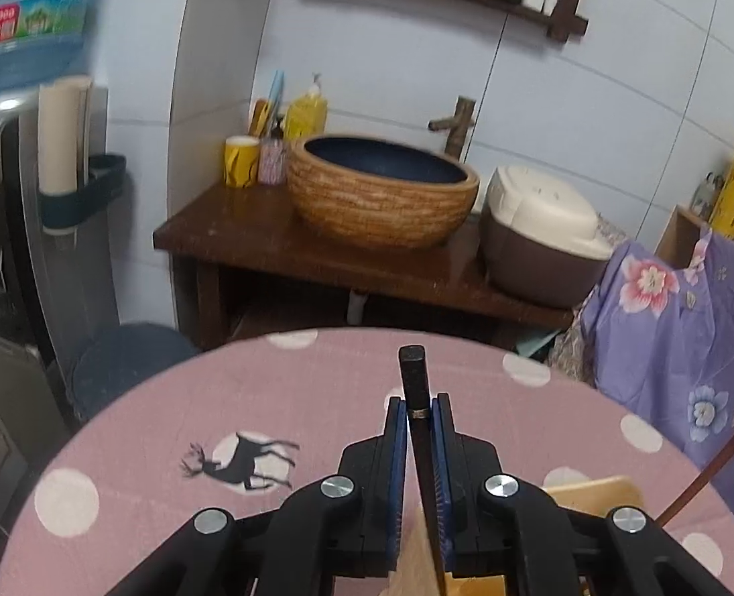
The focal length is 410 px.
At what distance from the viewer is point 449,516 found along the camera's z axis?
7.0cm

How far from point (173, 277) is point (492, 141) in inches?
33.00

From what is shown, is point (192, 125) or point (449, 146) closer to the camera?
point (192, 125)

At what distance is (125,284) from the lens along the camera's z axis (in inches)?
32.64

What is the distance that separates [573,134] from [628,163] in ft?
0.65

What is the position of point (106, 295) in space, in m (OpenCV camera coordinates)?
(-0.602, -0.006, 0.807)

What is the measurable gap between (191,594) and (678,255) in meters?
1.37

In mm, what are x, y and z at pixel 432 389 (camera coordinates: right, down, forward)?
(76, 107, 471)

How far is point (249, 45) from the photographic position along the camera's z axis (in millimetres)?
837

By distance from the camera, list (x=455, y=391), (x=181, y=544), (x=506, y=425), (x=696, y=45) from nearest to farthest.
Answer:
(x=181, y=544) → (x=506, y=425) → (x=455, y=391) → (x=696, y=45)

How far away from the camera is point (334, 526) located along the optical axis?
2.78 inches

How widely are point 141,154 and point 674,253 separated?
1.43m

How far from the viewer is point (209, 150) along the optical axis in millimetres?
836

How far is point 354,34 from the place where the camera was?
0.87 meters

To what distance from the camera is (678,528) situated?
1.016ft

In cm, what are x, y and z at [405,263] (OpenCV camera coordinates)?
(6.9, -6.1, 73.0)

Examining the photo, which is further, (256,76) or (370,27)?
(256,76)

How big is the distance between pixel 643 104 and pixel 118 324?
1496 mm

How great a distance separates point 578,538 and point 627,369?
2.463ft

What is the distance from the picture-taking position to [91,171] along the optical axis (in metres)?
0.56

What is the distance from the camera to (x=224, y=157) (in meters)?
0.89

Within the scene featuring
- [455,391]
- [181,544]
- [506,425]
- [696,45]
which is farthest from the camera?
[696,45]

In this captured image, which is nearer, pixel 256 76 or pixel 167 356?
pixel 167 356
